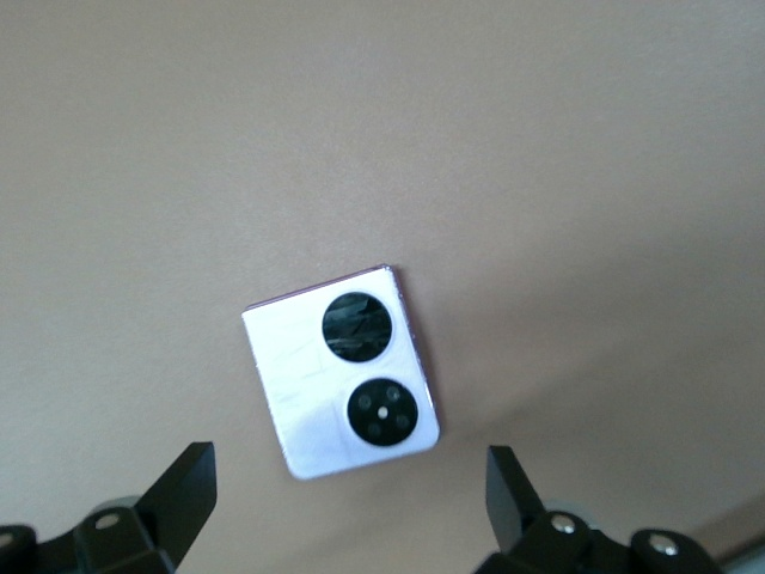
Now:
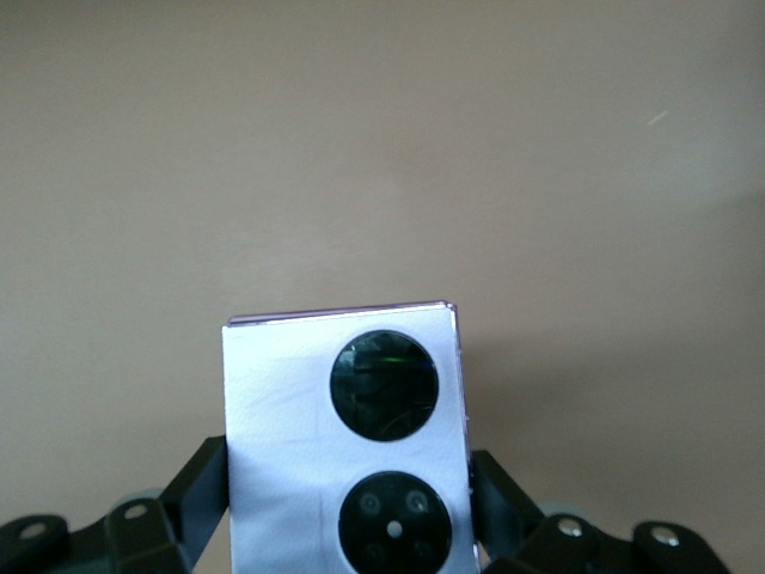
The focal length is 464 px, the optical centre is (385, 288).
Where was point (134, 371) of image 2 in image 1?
[89, 374]
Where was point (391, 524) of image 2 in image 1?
moved
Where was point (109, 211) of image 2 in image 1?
out of view
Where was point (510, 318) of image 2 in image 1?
[591, 143]
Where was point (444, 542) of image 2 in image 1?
moved
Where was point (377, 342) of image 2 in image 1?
moved
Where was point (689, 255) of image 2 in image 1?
out of view
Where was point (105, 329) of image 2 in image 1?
[38, 330]
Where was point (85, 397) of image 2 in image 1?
[40, 425]
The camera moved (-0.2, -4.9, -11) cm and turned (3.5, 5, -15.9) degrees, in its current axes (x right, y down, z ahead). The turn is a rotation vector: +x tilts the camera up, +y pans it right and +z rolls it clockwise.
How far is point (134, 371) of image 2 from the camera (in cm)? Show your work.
Match in image 1: (89, 374)
Lens distortion: small
Corrected for the turn = (89, 374) rotated by (-3.5, -5, 15.9) degrees = (9, 313)
Shift in x = 9 - 134 = -125 px
Pixels from centre = 9 - 385 = -376 px
Depth = (focal length · move right - pixels from centre · move ahead) / shift = (464 · (-0.2) - (-376) · (-11)) / (-125) = (-92.8 - 4136) / (-125) = -4228.8 / (-125) = 33.8 cm
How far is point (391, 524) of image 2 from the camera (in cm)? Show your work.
Match in image 1: it moved, so can't triangulate
Depth by eye ≈ 13.7 cm
